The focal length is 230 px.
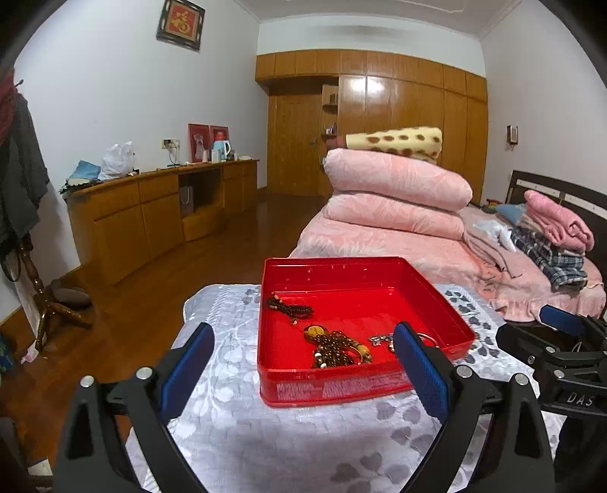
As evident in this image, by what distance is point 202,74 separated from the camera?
181.3cm

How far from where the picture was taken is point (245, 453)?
15.3 cm

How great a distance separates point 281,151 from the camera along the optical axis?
3.663 metres

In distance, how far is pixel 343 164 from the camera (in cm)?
86.9

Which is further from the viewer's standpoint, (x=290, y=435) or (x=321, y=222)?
(x=321, y=222)

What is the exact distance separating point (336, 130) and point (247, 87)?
149.2 centimetres

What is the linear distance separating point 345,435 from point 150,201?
1621 mm

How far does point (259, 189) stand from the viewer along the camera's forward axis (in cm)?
371.6

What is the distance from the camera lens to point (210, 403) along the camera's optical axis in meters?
0.199

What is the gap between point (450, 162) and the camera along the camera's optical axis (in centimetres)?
262.9

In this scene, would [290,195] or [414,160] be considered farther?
[290,195]

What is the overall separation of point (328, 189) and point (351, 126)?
1152 millimetres

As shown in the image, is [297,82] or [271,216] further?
[297,82]

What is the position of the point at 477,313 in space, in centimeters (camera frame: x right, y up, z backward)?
(33.1, -10.4, -34.5)

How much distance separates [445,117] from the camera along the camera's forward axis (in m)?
2.378

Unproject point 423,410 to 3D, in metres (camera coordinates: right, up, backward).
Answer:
(0.133, -0.170, -0.193)

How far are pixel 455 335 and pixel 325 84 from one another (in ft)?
12.372

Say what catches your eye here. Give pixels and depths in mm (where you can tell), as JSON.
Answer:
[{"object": "bangle", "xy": [379, 338]}, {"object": "long wooden cabinet", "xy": [152, 212], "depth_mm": 1310}, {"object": "dark bead string", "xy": [290, 308]}, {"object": "yellow pendant", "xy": [314, 331], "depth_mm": 305}, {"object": "coat stand", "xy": [35, 282]}, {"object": "red tin box", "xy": [342, 387], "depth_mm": 196}]
